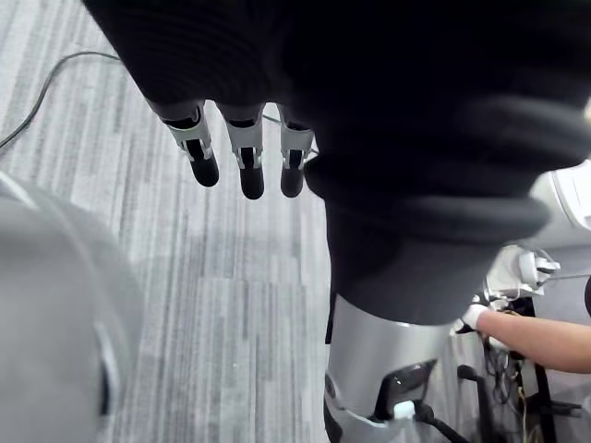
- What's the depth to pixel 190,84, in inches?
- 2.6 inches.
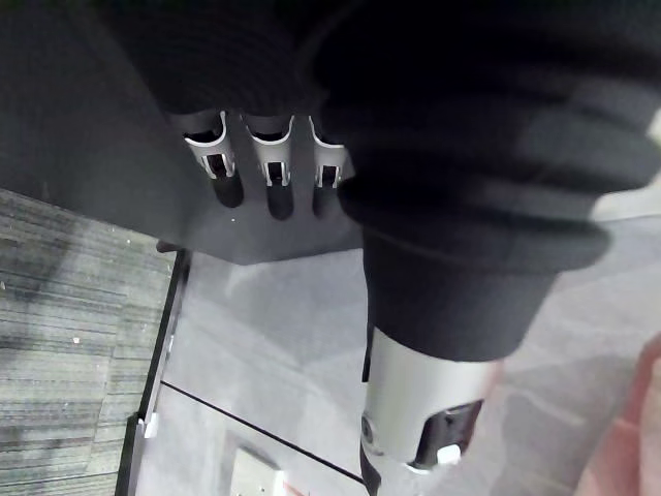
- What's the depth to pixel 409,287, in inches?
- 2.8 inches.
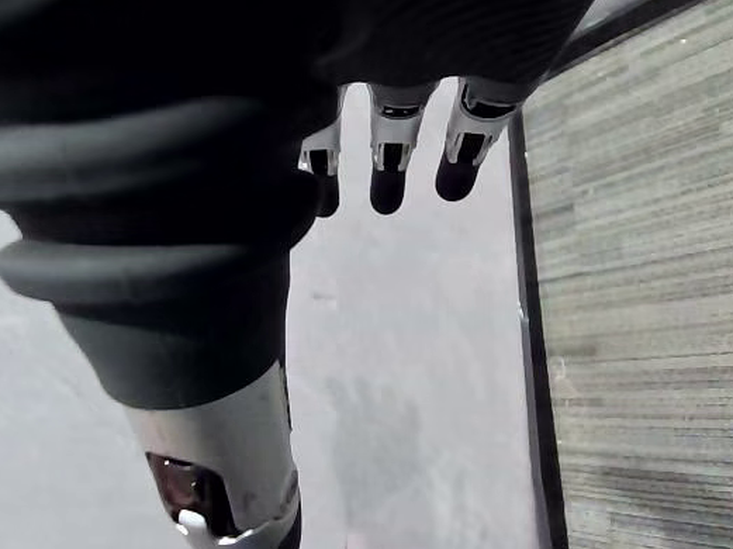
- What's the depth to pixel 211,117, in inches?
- 1.6 inches.
